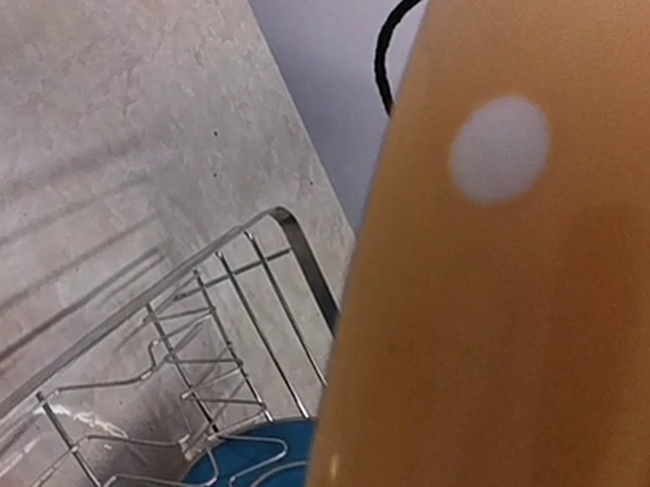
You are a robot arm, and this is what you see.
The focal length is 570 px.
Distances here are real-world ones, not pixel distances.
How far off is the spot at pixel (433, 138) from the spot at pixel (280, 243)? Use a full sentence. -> Taking depth into account, the spot at pixel (280, 243) and the spot at pixel (433, 138) are 0.53m apart.
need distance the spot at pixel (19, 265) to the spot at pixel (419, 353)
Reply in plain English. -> Straight-line distance, the spot at pixel (19, 265) to the spot at pixel (419, 353): 0.32m.
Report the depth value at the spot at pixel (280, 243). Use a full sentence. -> The distance from the camera to the spot at pixel (280, 243) is 0.59m.
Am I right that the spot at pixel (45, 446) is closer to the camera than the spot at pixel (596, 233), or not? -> No.
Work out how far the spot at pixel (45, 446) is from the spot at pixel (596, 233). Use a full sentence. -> A straight line from the spot at pixel (45, 446) to the spot at pixel (596, 233) would be 0.32m long.
